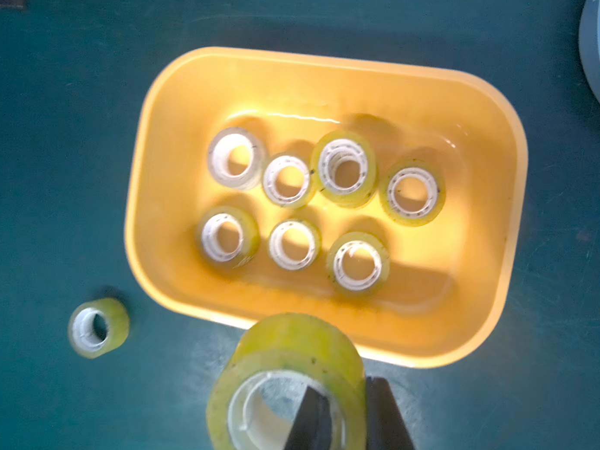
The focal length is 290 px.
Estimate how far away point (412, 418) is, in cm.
24.0
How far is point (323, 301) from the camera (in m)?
0.241
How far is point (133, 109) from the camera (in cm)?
27.4
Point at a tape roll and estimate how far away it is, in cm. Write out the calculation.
Position in the image: (293, 352)
Edges: (208, 400), (365, 403)
Span in pixels = √((365 − 208)² + (403 − 400)²) = 157 px
Real span ≈ 4.5 cm
Depth = focal length × real span / span in pixels = 290 × 4.5 / 157 = 8.3 cm
